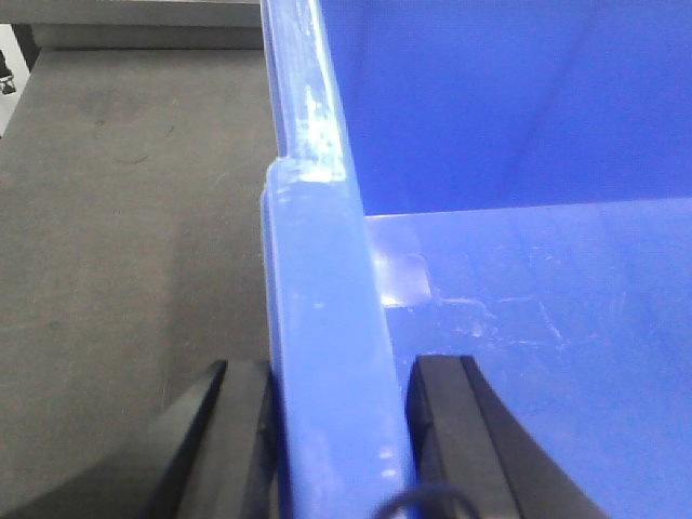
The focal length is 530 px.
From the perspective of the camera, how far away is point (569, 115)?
0.28 m

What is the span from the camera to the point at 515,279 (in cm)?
31.2

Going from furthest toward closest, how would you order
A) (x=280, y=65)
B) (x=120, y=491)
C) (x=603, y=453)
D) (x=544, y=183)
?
(x=544, y=183), (x=603, y=453), (x=280, y=65), (x=120, y=491)

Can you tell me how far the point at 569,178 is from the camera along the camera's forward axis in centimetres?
32.2

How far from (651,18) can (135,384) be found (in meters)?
0.45

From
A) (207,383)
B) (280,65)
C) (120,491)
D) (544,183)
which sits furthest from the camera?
(544,183)

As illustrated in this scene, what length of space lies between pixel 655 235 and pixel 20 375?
0.51 meters

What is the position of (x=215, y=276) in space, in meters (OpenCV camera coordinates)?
(-0.120, 0.042, 0.559)

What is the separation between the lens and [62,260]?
563 millimetres

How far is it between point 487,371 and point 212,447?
0.825 feet

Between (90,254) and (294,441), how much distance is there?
21.52 inches

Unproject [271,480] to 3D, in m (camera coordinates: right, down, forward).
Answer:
(-0.010, 0.041, 0.091)

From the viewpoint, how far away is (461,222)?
34.6 centimetres

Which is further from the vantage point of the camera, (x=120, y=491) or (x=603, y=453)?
(x=603, y=453)

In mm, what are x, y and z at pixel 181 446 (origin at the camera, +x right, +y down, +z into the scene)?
(-22, 31, 79)

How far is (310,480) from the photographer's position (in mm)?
83

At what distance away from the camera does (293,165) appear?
115mm

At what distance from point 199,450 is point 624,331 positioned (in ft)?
0.98

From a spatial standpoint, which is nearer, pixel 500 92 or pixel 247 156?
pixel 500 92

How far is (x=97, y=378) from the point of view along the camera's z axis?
470 millimetres

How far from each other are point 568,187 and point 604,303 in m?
0.07

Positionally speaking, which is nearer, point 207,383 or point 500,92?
point 207,383

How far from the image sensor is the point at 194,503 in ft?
0.24
